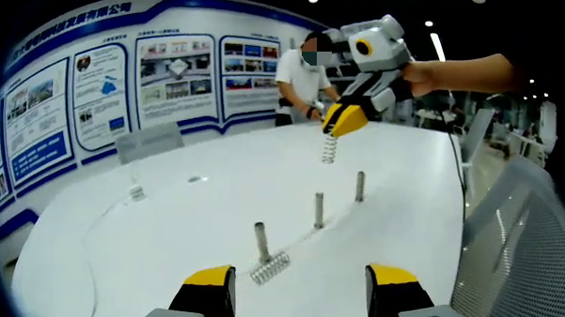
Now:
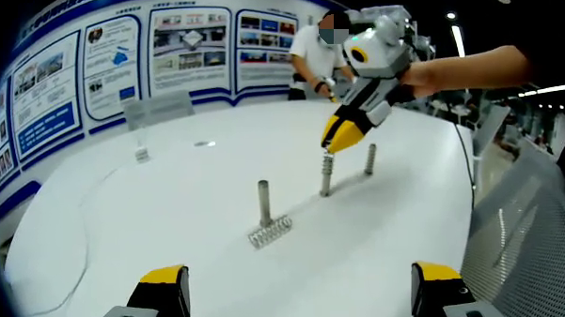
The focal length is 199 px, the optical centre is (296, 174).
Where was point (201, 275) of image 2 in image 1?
hidden
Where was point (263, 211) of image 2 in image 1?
[261, 249]
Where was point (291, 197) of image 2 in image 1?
[287, 231]
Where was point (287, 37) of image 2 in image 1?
[270, 61]
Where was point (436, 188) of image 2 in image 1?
[427, 206]
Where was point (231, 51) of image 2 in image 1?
[217, 78]
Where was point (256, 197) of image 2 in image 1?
[253, 237]
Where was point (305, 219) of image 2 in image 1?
[301, 253]
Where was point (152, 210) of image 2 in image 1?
[154, 251]
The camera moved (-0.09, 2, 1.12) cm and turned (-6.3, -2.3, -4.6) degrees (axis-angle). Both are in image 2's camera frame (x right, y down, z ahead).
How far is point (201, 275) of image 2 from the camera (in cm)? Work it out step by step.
In image 1: hidden, so can't triangulate
Depth ≈ 16.1 cm
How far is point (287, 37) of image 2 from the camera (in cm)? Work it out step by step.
In image 1: (270, 61)
Lens distortion: too large to triangulate
Depth ≈ 224.1 cm
